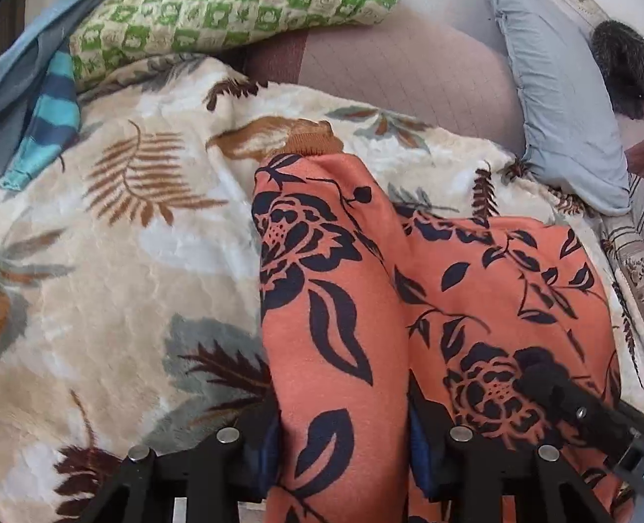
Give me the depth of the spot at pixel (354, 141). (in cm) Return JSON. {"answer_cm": 36.6}
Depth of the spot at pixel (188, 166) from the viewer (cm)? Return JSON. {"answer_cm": 27.2}
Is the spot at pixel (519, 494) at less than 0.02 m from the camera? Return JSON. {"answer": false}
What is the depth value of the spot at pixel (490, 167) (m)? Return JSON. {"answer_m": 0.383}
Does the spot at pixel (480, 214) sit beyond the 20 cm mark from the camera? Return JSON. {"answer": true}
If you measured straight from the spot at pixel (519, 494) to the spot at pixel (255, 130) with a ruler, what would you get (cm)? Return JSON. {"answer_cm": 38.0}
